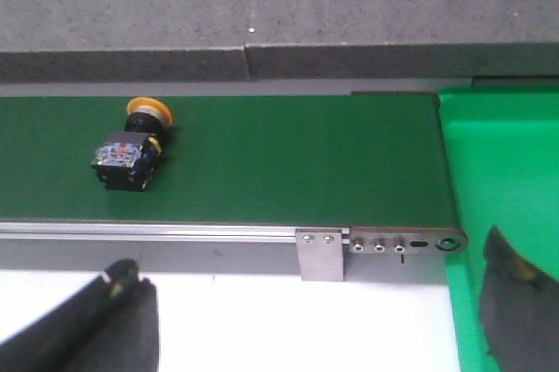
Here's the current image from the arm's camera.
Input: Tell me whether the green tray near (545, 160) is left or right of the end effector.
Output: Right.
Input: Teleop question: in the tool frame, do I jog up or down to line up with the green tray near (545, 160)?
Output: Down.
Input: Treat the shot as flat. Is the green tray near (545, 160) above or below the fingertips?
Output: Above.
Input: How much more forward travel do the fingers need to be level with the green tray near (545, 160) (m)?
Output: Approx. 0.351 meters.
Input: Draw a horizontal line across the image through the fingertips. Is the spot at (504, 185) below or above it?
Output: Above.
